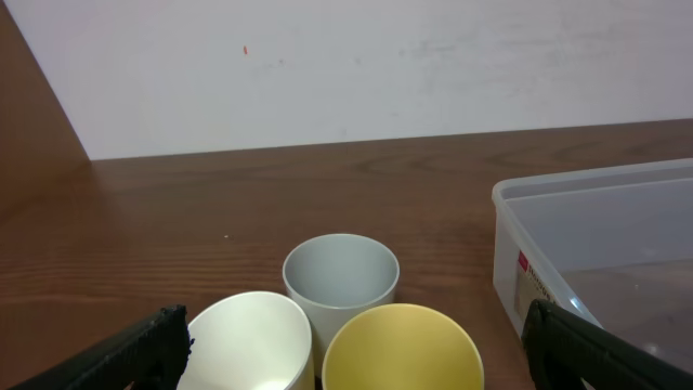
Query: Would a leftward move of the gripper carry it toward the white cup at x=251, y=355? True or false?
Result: True
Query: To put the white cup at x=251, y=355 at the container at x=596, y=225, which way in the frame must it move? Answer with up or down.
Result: Up
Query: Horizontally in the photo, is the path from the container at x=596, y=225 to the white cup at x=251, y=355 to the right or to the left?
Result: Left
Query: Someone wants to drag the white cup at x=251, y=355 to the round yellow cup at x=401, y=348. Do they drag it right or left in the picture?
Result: Right
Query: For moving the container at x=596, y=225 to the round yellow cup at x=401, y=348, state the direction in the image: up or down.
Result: Down
